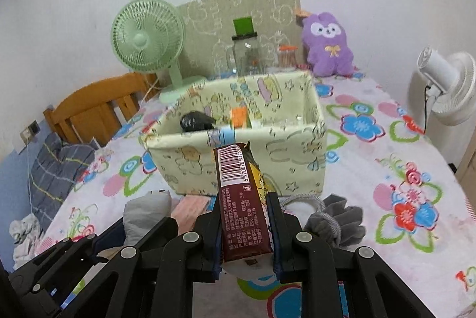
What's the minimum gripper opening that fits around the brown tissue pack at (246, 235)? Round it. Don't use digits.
Two centimetres

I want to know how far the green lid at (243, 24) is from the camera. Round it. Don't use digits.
Forty-seven centimetres

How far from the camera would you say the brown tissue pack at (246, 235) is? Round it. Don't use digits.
Eight centimetres

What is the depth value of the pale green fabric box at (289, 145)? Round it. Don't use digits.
Eighteen centimetres

